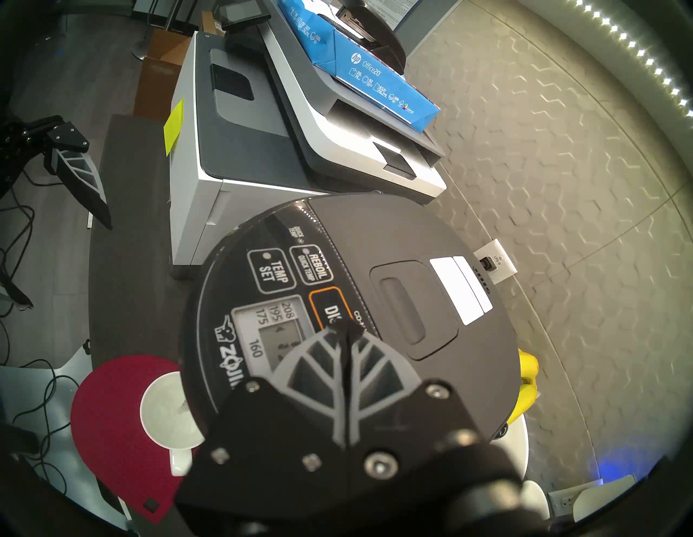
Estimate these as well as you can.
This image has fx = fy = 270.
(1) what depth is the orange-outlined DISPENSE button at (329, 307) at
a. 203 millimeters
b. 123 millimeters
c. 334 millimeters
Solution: b
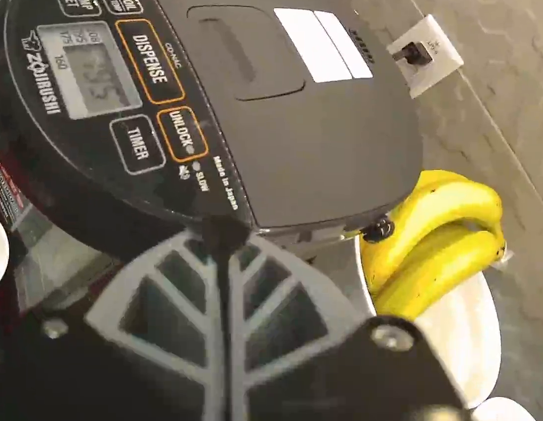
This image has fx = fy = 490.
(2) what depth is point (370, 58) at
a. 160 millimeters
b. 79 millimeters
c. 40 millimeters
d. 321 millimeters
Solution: d
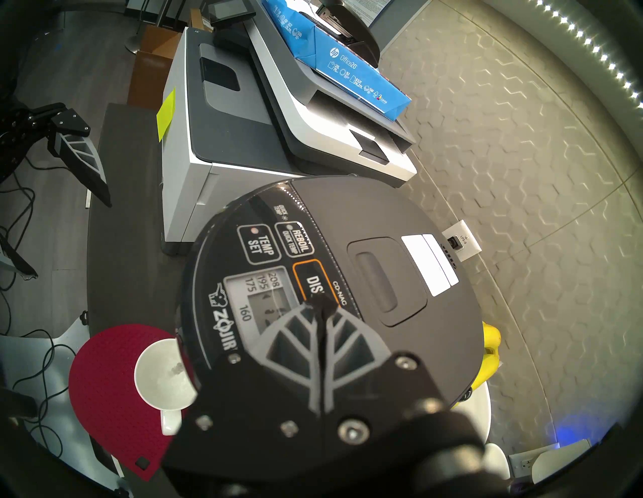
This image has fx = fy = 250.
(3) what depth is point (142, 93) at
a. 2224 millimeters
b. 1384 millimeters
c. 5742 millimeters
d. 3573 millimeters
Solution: b
